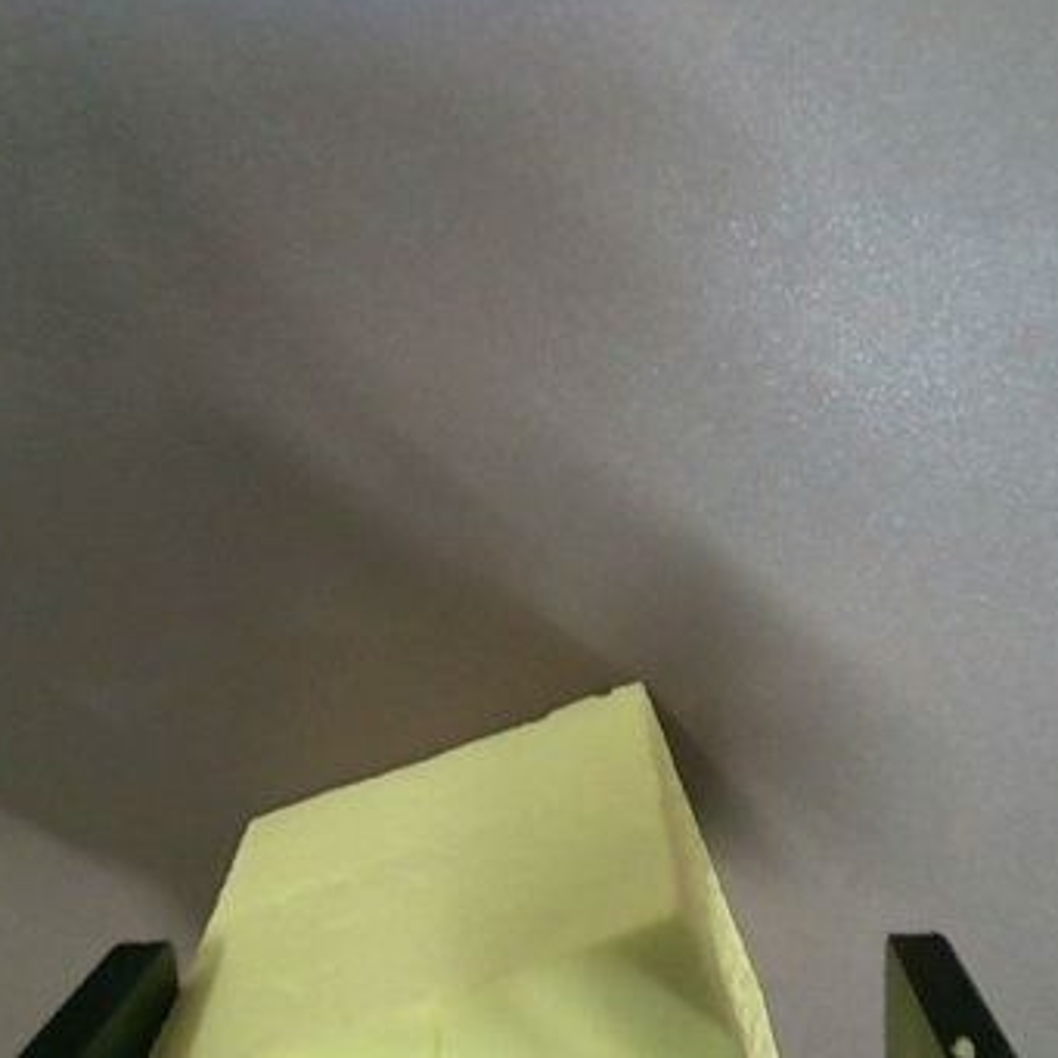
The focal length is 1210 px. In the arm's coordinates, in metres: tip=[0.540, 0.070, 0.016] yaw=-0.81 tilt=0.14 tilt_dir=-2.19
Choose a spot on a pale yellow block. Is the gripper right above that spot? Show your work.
Pale yellow block: pixel (454, 1009)
Going straight down, the gripper lands at: (536, 953)
Gap right in the image ≈ -0.007 m
Gap up in the image ≈ 0.020 m (measured parallel to the ground, though from here the point appears below the landing spot)
Image right, in the arm's axes = (cos(yaw), sin(yaw)) = (cos(-0.81), sin(-0.81)) = (0.689, -0.724)
Image up, in the arm's axes = (-sin(yaw), cos(yaw)) = (0.724, 0.689)
Move = gap right * image right + gap up * image up = -0.007 * (0.689, -0.724) + 0.020 * (0.724, 0.689) = (0.010, 0.019) m
Goal = tip + move = (0.540, 0.070) + (0.010, 0.019) = (0.550, 0.089) m
Length of the move = sqrt(0.010^2 + 0.019^2) = 0.021 m
Lined up (within 0.02 m)? 0.021 >= 0.02, so no
